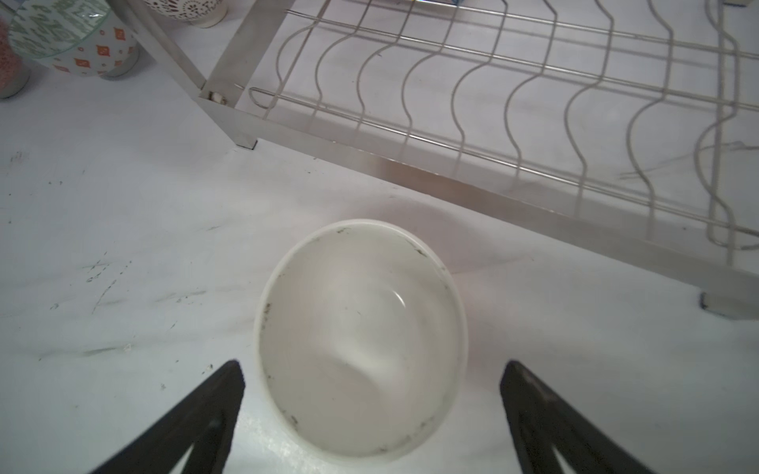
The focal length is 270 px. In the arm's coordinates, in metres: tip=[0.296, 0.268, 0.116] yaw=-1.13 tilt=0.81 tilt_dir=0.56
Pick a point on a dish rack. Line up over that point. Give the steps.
Dish rack: at (573, 117)
Spot straight below the gripper: (385, 348)
Error right in the image ≈ 0.160 m
Error up in the image ≈ 0.162 m
Image right, in the arm's axes = (cos(yaw), sin(yaw)) = (cos(-1.13), sin(-1.13)) = (0.427, -0.904)
Image up, in the arm's axes = (-sin(yaw), cos(yaw)) = (0.904, 0.427)
Move = error right · image right + error up · image up = 0.160 · (0.427, -0.904) + 0.162 · (0.904, 0.427) = (0.215, -0.075) m
Target = tip + move = (0.296, 0.268) + (0.215, -0.075) = (0.511, 0.193) m
Length of the move = √(0.215² + (-0.075)²) = 0.228 m
Already lined up (within 0.02 m)? 0.228 ≥ 0.02, so no
